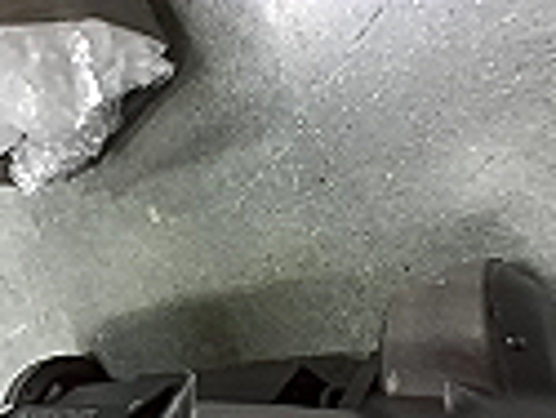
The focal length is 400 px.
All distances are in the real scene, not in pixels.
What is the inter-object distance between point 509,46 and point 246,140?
200 mm

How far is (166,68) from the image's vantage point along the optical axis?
0.34 metres

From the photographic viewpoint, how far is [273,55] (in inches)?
12.40

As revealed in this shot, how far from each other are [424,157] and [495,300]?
0.12m

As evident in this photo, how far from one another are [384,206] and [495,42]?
12.4cm

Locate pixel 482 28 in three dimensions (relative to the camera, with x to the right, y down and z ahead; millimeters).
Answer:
(120, -106, 240)

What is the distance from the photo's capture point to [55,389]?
535 millimetres

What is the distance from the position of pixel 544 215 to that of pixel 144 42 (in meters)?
0.31

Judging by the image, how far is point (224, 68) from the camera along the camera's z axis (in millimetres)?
341

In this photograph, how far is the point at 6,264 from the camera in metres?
0.70

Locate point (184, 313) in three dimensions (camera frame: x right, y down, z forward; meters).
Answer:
(-0.108, 0.121, 0.460)

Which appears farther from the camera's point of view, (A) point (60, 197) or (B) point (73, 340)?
(B) point (73, 340)

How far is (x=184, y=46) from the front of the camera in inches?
14.08

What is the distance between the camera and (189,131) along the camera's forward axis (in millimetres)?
382

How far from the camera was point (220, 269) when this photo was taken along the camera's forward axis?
410mm

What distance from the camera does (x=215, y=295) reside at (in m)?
0.42

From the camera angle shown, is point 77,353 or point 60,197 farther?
point 77,353

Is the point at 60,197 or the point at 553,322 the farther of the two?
the point at 60,197

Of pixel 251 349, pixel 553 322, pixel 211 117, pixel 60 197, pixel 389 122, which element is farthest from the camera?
pixel 60 197

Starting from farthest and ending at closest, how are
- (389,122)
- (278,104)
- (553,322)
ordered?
(278,104) > (389,122) > (553,322)

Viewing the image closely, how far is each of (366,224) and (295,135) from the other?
0.295ft

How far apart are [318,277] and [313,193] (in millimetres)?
75

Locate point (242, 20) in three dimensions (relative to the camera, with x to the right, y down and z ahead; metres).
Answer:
(-0.029, -0.152, 0.321)
